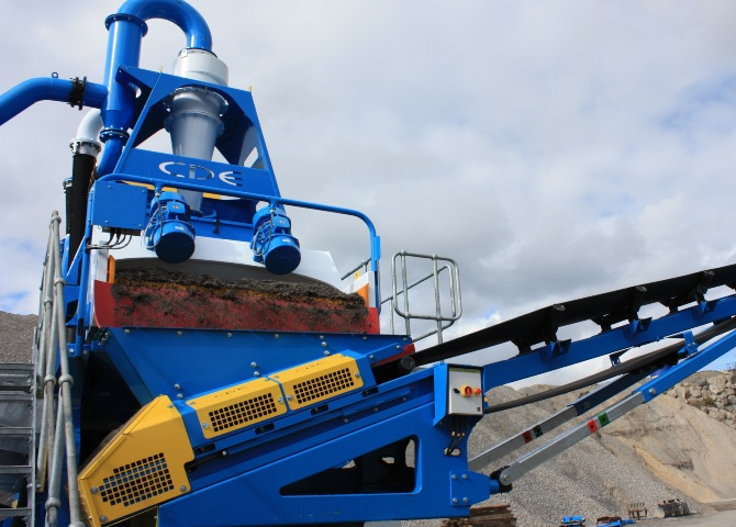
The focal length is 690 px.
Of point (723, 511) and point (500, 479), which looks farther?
point (723, 511)

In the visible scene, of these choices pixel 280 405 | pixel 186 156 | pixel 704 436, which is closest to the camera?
pixel 280 405

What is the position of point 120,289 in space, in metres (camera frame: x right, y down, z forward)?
(-1.48, 0.15, 4.11)

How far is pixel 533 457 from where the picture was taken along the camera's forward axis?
4758mm

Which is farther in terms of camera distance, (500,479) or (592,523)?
(592,523)

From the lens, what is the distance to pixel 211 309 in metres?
4.31

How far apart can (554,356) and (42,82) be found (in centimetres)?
596

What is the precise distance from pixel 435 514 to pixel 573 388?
1.63 m

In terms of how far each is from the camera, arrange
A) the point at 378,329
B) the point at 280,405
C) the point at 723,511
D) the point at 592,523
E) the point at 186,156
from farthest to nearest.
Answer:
1. the point at 723,511
2. the point at 592,523
3. the point at 186,156
4. the point at 378,329
5. the point at 280,405

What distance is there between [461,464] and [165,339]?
2.01m

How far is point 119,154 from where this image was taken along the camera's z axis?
23.2 ft

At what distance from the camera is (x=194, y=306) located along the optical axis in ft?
14.0

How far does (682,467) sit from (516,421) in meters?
12.4

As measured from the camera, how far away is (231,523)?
3775 millimetres

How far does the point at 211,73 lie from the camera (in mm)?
7160

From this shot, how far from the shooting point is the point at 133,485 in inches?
143

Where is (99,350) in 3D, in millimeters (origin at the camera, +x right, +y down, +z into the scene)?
(-1639, 533, 4207)

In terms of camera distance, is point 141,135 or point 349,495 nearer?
point 349,495

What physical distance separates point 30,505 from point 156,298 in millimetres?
1306

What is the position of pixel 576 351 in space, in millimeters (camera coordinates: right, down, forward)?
(1600, 680, 5297)

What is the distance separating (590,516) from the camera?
19.0 metres

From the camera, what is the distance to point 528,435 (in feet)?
16.5

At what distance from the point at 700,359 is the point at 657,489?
71.5 ft
